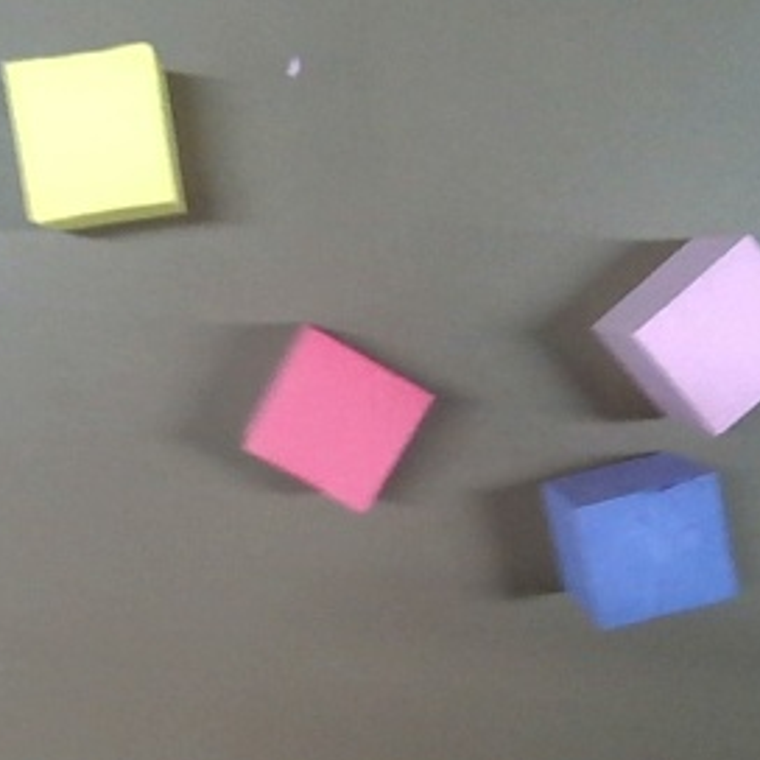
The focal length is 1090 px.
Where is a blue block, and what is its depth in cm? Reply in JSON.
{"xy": [644, 540], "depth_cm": 48.0}
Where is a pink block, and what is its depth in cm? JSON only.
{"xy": [339, 420], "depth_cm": 47.2}
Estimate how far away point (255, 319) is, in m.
0.519
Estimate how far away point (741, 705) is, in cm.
55.8
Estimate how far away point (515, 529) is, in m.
0.540
